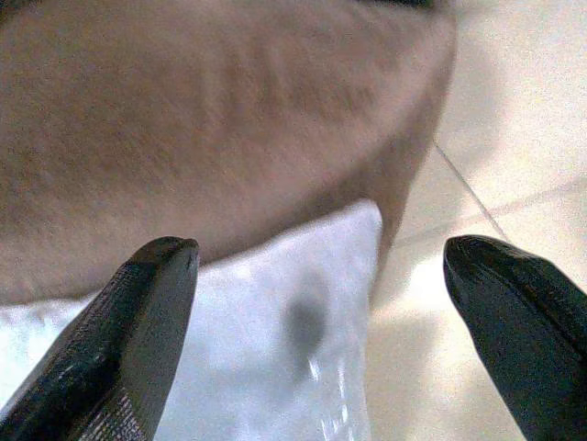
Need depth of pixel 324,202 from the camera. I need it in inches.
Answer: 10.0 in
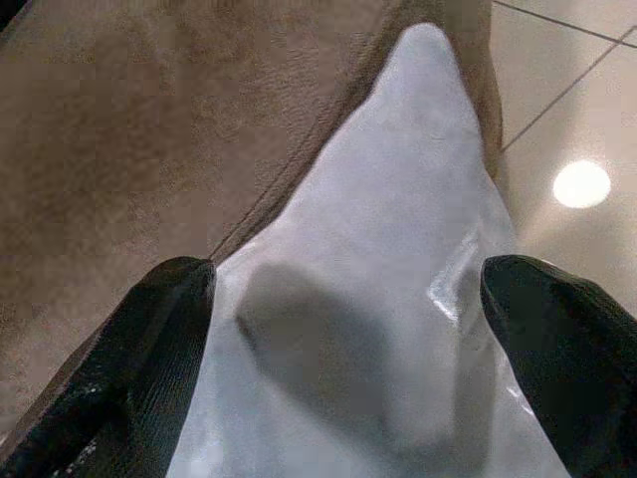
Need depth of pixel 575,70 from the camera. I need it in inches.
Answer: 19.1 in
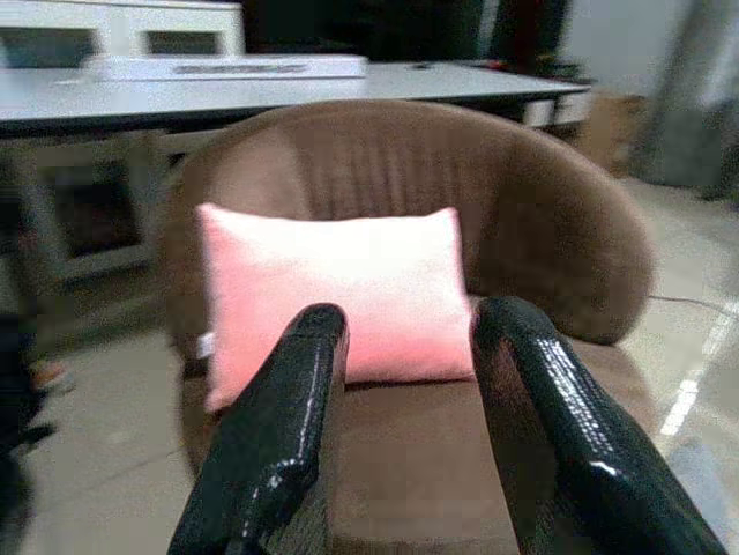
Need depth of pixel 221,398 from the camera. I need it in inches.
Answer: 24.4 in
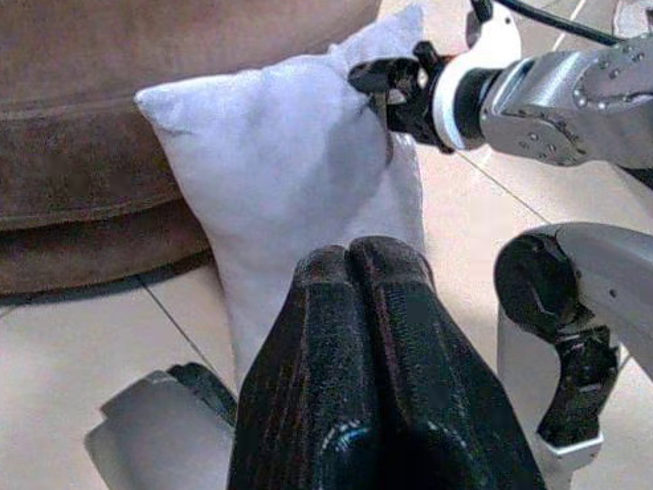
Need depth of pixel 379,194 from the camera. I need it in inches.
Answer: 18.8 in
